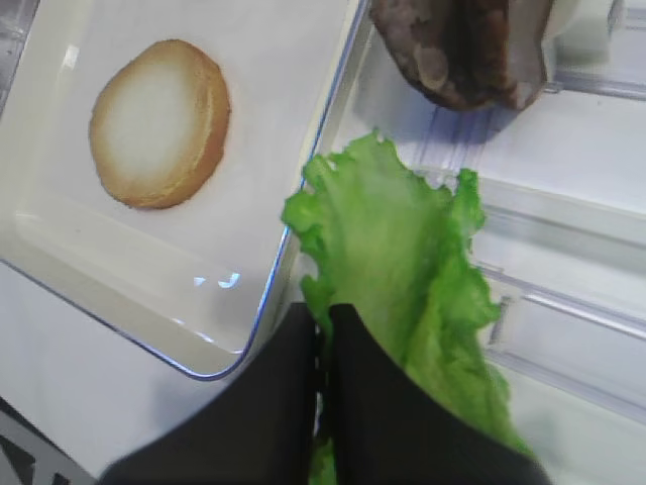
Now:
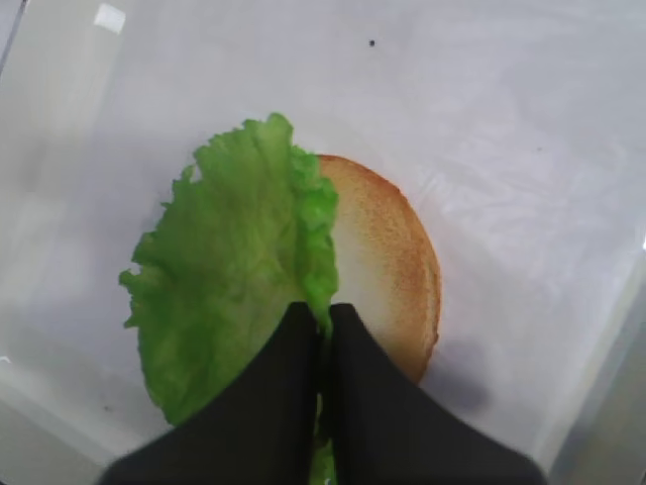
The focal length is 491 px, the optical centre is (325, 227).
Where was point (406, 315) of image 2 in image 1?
[208, 117]
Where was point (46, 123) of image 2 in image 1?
[55, 72]
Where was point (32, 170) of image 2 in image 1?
[48, 100]
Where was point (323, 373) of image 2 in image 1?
on the gripper
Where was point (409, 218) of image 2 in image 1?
[215, 67]
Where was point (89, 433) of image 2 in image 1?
[68, 248]
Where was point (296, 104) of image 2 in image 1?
[173, 28]
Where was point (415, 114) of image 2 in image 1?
[229, 17]
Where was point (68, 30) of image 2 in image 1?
[66, 18]
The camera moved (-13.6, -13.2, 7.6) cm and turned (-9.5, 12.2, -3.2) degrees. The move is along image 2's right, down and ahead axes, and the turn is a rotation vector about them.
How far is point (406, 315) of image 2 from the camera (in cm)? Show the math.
In image 1: (208, 117)
Lens distortion: small
With the camera's turn undone = (208, 117) rotated by (9.5, -12.2, 3.2) degrees = (89, 4)
Parallax in x = 89 - 406 = -317 px
Pixels from centre = 89 - 325 = -236 px
Depth = (focal length · move right - pixels from centre · move ahead) / parallax = (491 · (-13.6) - (-236) · 7.6) / (-317) = (-6677.6 - (-1793.6)) / (-317) = -4884 / (-317) = 15.4 cm
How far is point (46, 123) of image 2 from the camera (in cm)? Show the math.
In image 1: (55, 72)
Lens distortion: small
With the camera's turn undone = (55, 72) rotated by (9.5, -12.2, 3.2) degrees = (-119, -82)
Parallax in y = -82 - 123 = -205 px
Pixels from centre = -82 - 227 = -309 px
Depth = (focal length · move down - pixels from centre · move ahead) / parallax = (491 · (-13.2) - (-309) · 7.6) / (-205) = (-6481.2 - (-2348.4)) / (-205) = -4132.8 / (-205) = 20.2 cm
